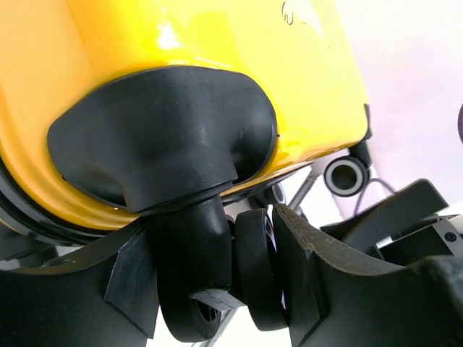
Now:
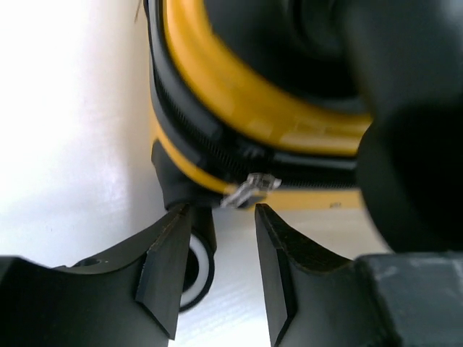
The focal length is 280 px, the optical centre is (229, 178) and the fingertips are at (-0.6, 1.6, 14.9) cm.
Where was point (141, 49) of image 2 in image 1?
out of view
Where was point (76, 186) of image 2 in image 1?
out of view
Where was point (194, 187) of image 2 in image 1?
[32, 243]
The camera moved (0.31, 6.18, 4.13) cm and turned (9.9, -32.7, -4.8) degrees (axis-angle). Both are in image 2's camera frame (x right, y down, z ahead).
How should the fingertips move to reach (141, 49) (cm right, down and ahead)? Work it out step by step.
Match in image 1: out of view, so can't triangulate
Depth by eye ≈ 27.8 cm
Right of the camera = (x - centre x) × depth / focal length = (141 - 229) × 27.8 / 280 = -8.7 cm
Down from the camera = (y - centre y) × depth / focal length = (49 - 178) × 27.8 / 280 = -12.8 cm
From the fingertips = (right, down, depth) - fingertips = (-8.7, -12.8, 27.8) - (-0.6, 1.6, 14.9) = (-8.1, -14.4, 12.9) cm
Would the fingertips close on that exact spot? no
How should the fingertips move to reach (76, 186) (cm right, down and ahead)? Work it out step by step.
Match in image 1: out of view, so can't triangulate
Depth by eye ≈ 20.4 cm
Right of the camera ≈ -11.3 cm
Down from the camera ≈ 0.6 cm
From the fingertips = (right, down, depth) - fingertips = (-11.3, 0.6, 20.4) - (-0.6, 1.6, 14.9) = (-10.7, -1.0, 5.5) cm
Would the fingertips close on that exact spot? no
